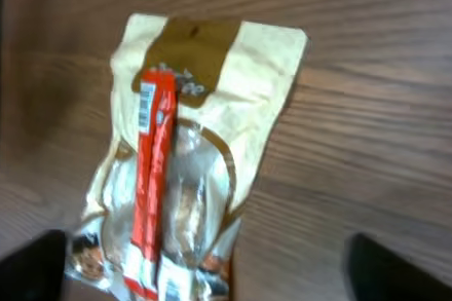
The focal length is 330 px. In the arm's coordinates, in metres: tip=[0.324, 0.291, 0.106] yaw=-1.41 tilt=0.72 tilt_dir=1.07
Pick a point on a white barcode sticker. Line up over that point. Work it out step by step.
White barcode sticker: at (175, 275)
Where the gripper would land: (325, 187)
Gap right in the picture ~ -0.088 m
Gap up in the picture ~ -0.064 m
Picture right, in the arm's axes = (cos(yaw), sin(yaw)) = (cos(-1.41), sin(-1.41)) = (0.160, -0.987)
Picture up, in the arm's axes = (-sin(yaw), cos(yaw)) = (0.987, 0.160)
Move = gap right * picture right + gap up * picture up = -0.088 * (0.160, -0.987) + (-0.064) * (0.987, 0.160) = (-0.077, 0.077) m
Target = tip + move = (0.324, 0.291) + (-0.077, 0.077) = (0.247, 0.368) m
Length of the move = sqrt((-0.077)**2 + 0.077**2) = 0.109 m
Lined up already (within 0.02 m)? 0.109 >= 0.02, so no
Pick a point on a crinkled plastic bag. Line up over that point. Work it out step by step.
Crinkled plastic bag: at (231, 60)
Where the gripper would land: (325, 187)
Gap right in the picture ~ -0.055 m
Gap up in the picture ~ 0.076 m
Picture right, in the arm's axes = (cos(yaw), sin(yaw)) = (cos(-1.41), sin(-1.41)) = (0.160, -0.987)
Picture up, in the arm's axes = (-sin(yaw), cos(yaw)) = (0.987, 0.160)
Move = gap right * picture right + gap up * picture up = -0.055 * (0.160, -0.987) + 0.076 * (0.987, 0.160) = (0.066, 0.066) m
Target = tip + move = (0.324, 0.291) + (0.066, 0.066) = (0.390, 0.357) m
Length of the move = sqrt(0.066**2 + 0.066**2) = 0.093 m
Lined up already (within 0.02 m)? 0.093 >= 0.02, so no
